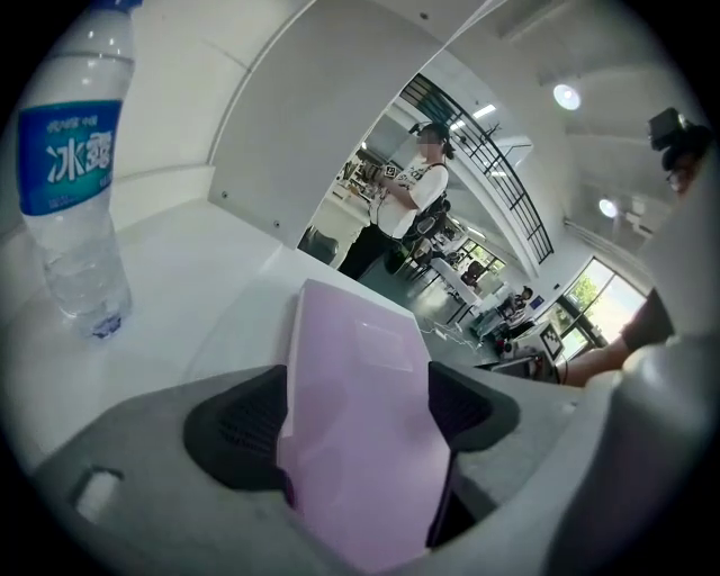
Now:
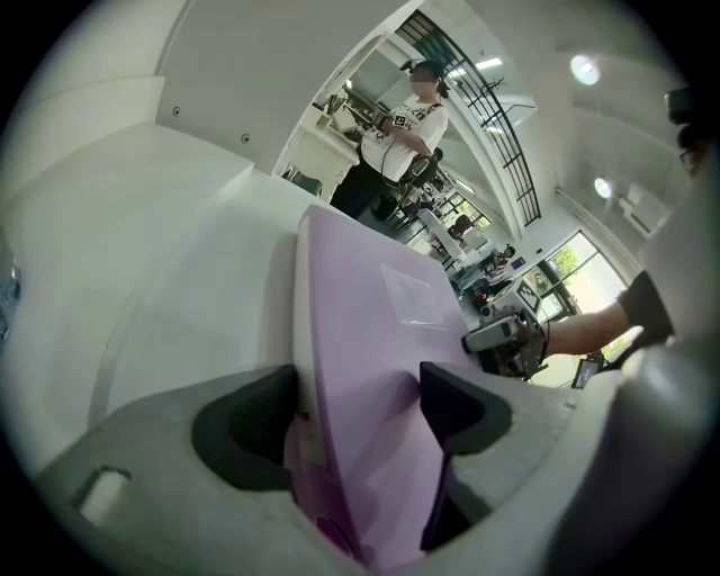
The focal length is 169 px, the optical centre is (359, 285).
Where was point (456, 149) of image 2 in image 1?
[463, 198]
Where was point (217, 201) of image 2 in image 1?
[256, 272]
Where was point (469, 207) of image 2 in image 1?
[483, 252]
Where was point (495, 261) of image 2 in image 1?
[513, 305]
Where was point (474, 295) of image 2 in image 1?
[494, 340]
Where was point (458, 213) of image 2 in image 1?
[472, 259]
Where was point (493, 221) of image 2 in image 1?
[507, 262]
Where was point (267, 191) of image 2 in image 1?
[289, 262]
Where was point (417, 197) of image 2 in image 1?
[429, 247]
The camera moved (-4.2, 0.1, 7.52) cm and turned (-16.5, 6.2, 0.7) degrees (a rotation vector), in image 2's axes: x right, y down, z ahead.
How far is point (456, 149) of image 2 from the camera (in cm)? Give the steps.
Same point in image 1: (463, 198)
Lens distortion: too large to triangulate
Estimated depth ≈ 298.2 cm
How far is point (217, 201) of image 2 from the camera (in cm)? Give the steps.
Same point in image 1: (256, 272)
Lens distortion: too large to triangulate
Estimated depth ≈ 12.9 cm
